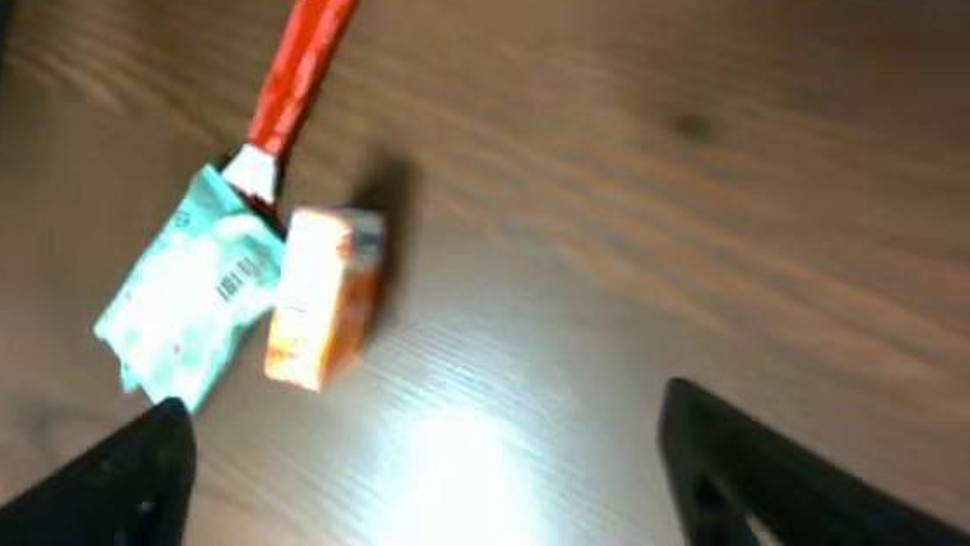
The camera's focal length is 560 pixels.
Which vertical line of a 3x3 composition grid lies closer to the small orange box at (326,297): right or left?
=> left
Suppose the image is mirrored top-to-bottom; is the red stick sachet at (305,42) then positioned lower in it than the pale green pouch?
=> yes
